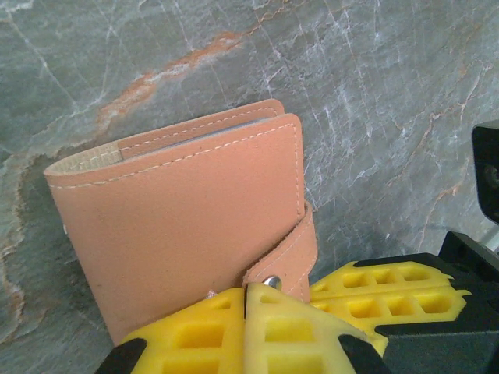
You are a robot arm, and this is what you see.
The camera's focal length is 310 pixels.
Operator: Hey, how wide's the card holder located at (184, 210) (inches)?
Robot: 2.7 inches
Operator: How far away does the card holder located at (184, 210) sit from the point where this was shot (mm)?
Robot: 78 millimeters
